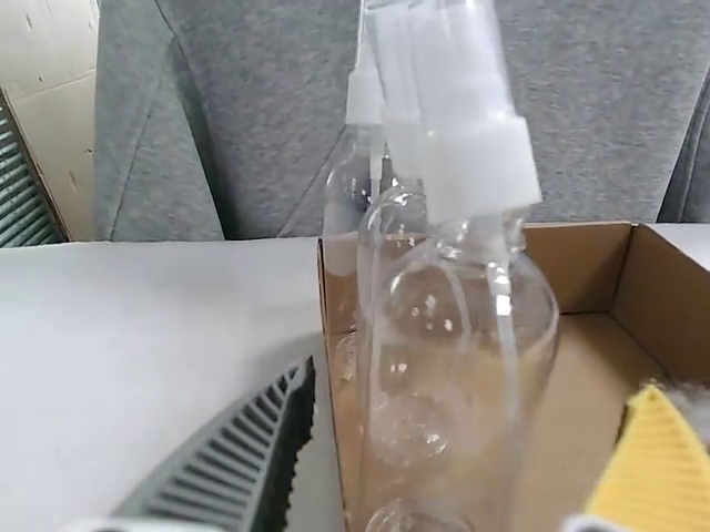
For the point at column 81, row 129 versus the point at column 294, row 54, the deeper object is the point at column 81, row 129.
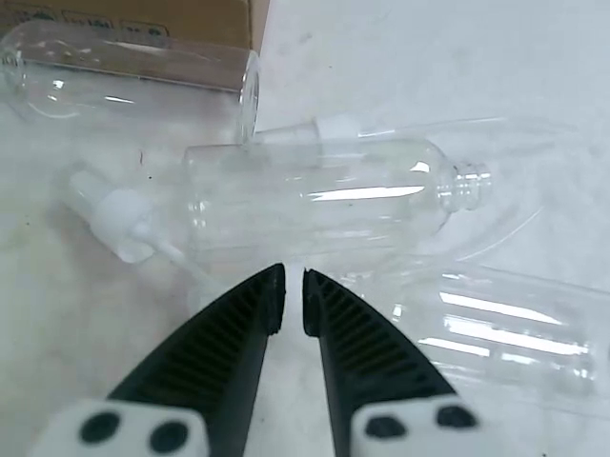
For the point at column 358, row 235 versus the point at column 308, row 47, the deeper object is the point at column 308, row 47.
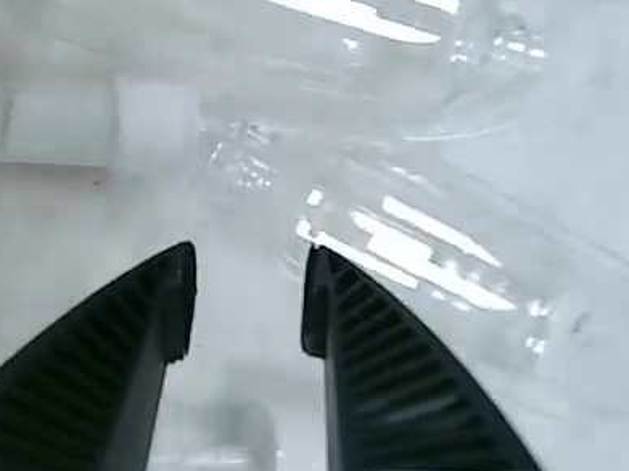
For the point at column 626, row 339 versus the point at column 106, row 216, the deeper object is the point at column 626, row 339.
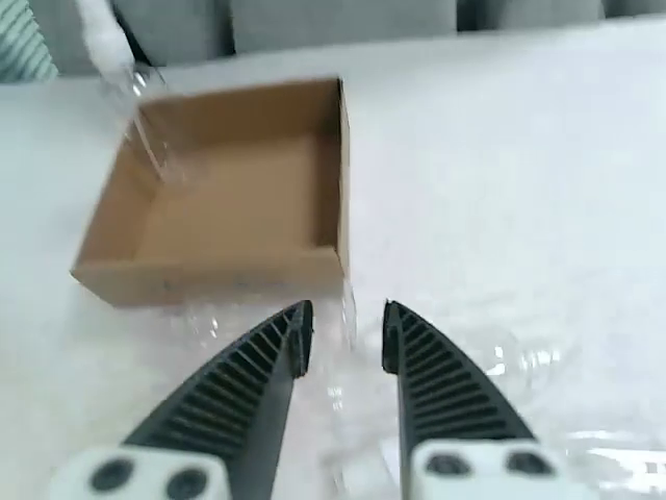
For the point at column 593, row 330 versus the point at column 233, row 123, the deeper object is the point at column 233, row 123.
